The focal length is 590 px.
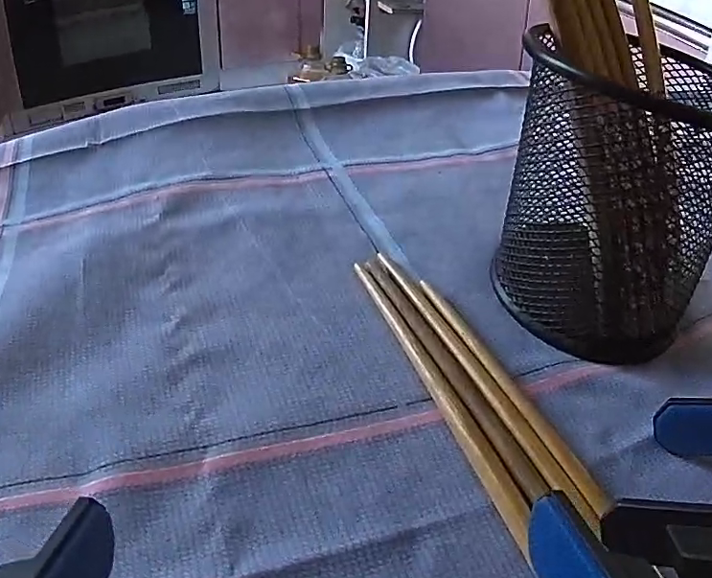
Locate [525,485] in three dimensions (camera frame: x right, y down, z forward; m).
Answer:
(0.048, 0.054, 0.153)

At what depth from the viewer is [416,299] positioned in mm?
214

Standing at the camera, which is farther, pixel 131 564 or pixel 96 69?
pixel 96 69

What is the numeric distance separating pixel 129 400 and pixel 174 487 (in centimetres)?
3.6

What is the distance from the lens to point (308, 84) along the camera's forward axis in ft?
1.15

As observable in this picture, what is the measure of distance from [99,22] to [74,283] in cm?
222.3

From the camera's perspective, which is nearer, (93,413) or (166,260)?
(93,413)

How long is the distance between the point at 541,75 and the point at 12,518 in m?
0.20

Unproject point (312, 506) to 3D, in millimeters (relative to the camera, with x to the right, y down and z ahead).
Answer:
(-11, 57, 148)

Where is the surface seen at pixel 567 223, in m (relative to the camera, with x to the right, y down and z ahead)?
(0.068, -0.022, 0.182)

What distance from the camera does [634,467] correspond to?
161 mm

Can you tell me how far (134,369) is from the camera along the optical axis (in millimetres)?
180

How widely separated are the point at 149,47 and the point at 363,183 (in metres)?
2.21

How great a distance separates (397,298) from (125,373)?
0.10 metres

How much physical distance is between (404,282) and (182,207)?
0.349ft

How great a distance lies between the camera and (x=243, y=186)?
10.67 inches

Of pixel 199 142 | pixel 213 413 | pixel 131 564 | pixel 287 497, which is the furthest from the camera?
pixel 199 142

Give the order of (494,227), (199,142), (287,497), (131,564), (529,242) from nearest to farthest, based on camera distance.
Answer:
(131,564), (287,497), (529,242), (494,227), (199,142)

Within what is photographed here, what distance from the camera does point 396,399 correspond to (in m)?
0.18

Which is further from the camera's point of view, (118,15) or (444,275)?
(118,15)

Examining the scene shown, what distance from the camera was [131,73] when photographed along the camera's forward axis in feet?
7.06

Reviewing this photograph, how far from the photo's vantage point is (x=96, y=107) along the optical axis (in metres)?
2.17

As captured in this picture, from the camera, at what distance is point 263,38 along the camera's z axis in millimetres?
2262
